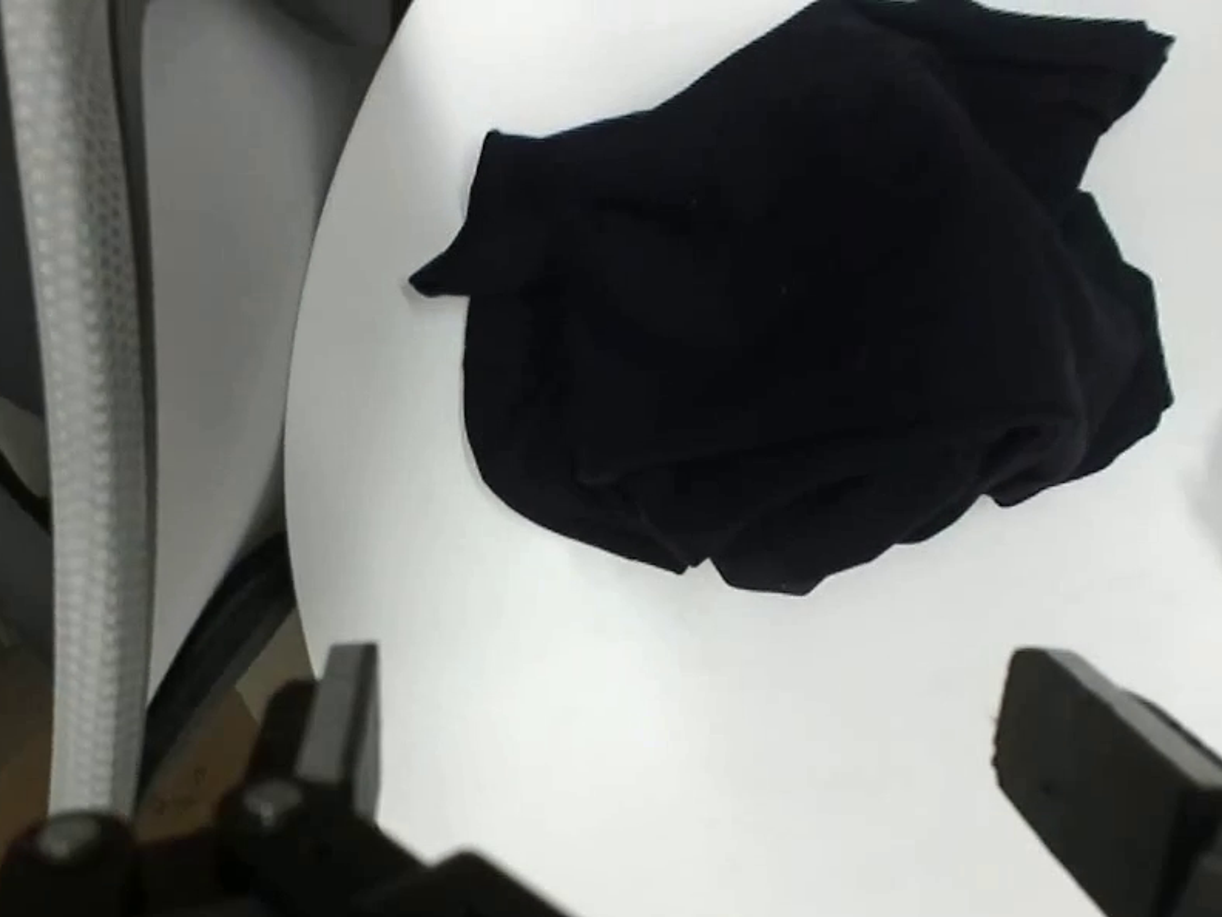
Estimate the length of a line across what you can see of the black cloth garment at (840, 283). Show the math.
Actual span ≈ 29.0 cm
Edge pixels: (468, 435), (1077, 188)
Span in the image = √((1077 - 468)² + (435 - 188)²) = 657 px
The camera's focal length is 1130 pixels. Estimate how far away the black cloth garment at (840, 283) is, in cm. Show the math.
Depth = focal length × actual span / span in the image = 1130 × 29.0 / 657 = 49.9 cm
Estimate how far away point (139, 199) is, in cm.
22.8
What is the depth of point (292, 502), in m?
0.644
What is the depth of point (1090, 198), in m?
0.456
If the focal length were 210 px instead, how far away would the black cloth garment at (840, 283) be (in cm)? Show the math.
Depth = focal length × actual span / span in the image = 210 × 29.0 / 657 = 9.3 cm
